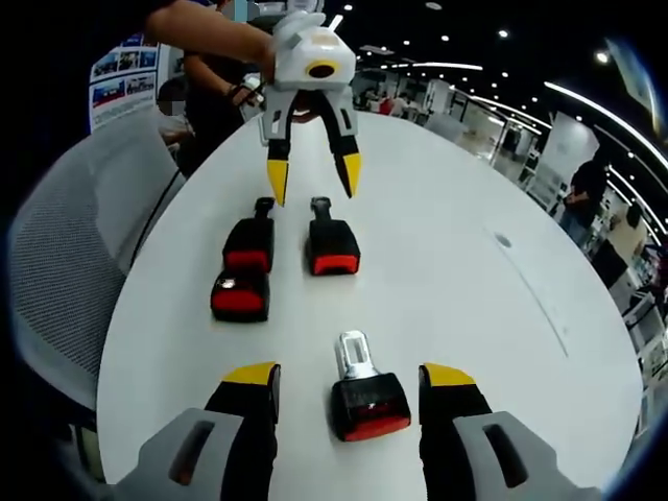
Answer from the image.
For this image, is pixel <267, 254> less than 10 centimetres away from the camera?
A. Yes
B. No
Answer: B.
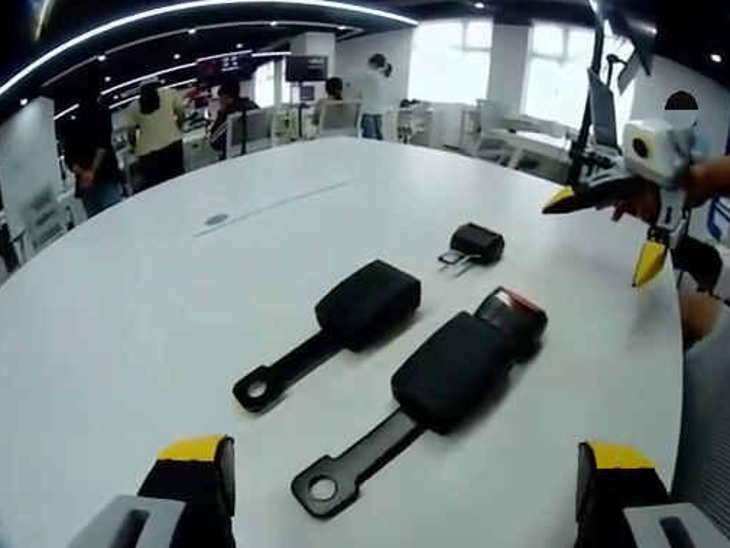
For this image, is pixel <541, 375> less than 9 centimetres away from the camera?
A. Yes
B. No
Answer: B.
